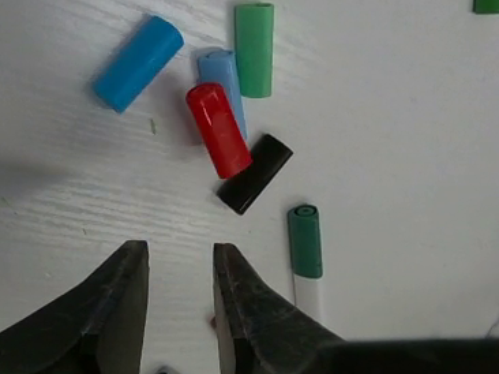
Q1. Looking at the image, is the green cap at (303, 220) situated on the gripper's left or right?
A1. Right

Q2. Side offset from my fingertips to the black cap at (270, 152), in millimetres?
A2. Right by 32 millimetres

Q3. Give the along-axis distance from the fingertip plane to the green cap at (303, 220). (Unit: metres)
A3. 0.045 metres

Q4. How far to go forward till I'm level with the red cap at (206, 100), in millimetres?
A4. 47 millimetres

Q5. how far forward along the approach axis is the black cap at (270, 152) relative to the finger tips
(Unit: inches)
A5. 2.0 inches

